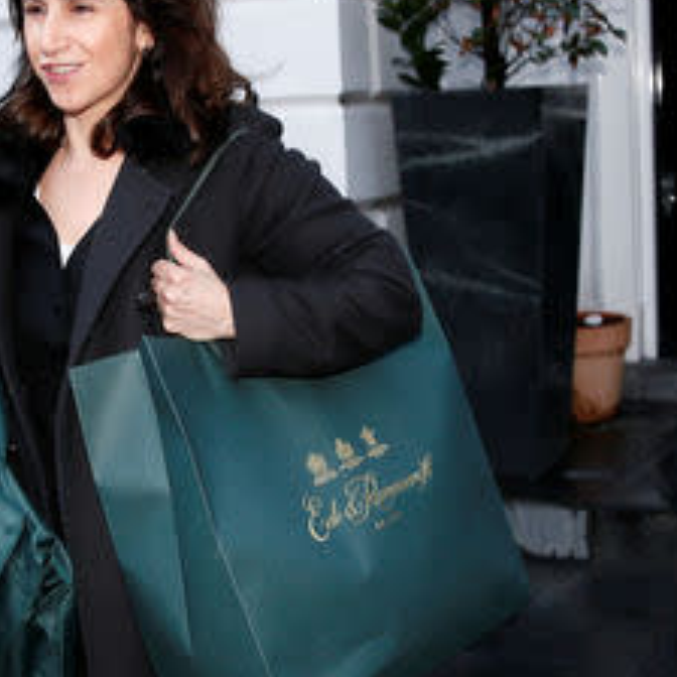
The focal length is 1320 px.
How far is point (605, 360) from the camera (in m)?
4.285
